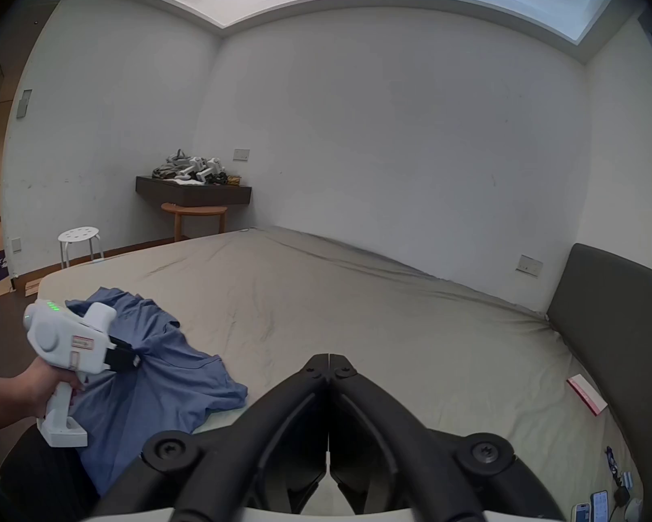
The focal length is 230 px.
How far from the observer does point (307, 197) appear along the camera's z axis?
150.8 cm

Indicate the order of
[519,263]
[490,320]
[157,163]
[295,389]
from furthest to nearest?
[157,163], [519,263], [490,320], [295,389]

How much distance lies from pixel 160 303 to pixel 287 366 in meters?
0.402

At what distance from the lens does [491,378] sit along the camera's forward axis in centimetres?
48.2

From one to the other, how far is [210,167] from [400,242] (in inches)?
55.20

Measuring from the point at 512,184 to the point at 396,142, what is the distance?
2.402 feet

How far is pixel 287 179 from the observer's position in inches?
60.80

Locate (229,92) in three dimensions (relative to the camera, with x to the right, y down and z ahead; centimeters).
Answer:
(-87.8, -151.5, 158.7)

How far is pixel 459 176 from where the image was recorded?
1.096 meters

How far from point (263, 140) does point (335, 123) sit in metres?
0.592

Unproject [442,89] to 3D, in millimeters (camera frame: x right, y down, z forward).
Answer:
(683, -1016, 995)

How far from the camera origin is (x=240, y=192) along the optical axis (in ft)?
5.235

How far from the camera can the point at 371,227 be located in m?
1.377

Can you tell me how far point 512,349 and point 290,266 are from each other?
38.27 inches

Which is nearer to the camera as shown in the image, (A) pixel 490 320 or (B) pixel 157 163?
(A) pixel 490 320

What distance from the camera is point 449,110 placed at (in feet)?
3.338

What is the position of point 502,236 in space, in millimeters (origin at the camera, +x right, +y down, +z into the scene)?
(1011, -141, 1058)

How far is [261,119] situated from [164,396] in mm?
1828

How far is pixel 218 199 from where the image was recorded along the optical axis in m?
1.438

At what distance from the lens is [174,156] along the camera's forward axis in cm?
160.9

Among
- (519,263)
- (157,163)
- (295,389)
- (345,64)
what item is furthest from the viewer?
(157,163)

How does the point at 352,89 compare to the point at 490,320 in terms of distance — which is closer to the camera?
the point at 490,320

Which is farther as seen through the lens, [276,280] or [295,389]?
[276,280]
